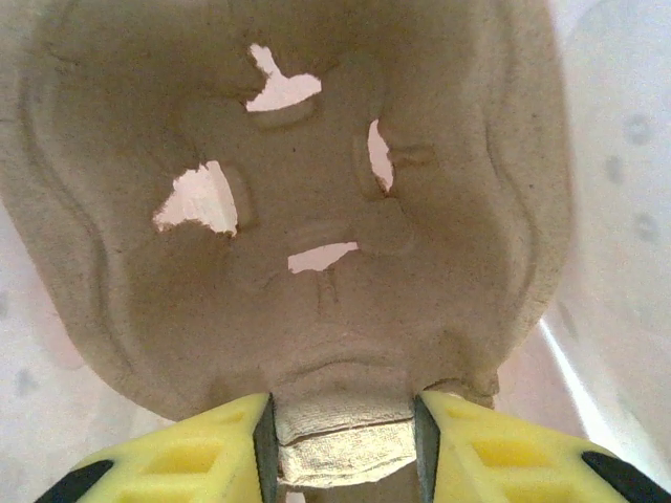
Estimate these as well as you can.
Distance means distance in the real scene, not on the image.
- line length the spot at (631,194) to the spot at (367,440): 0.249 metres.
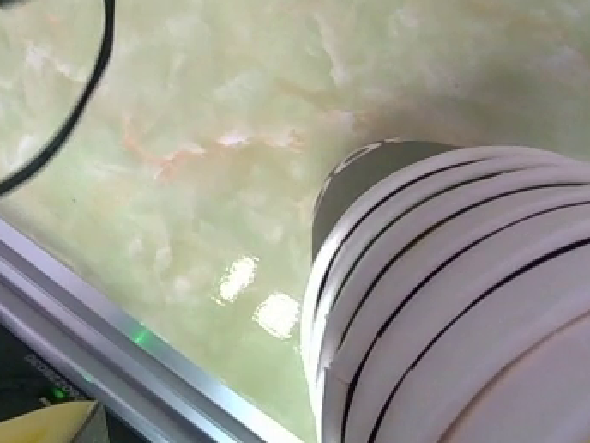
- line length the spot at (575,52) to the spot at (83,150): 0.224 metres.
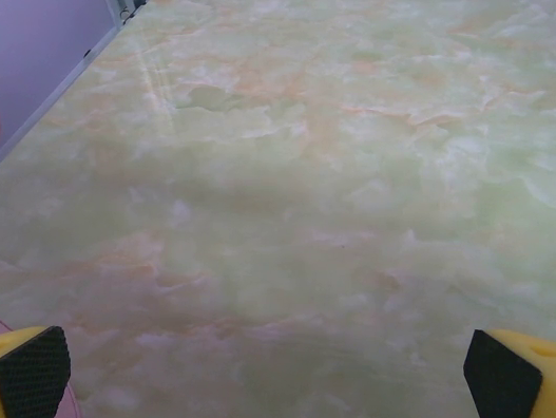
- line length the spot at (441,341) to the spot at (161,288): 0.120 metres.
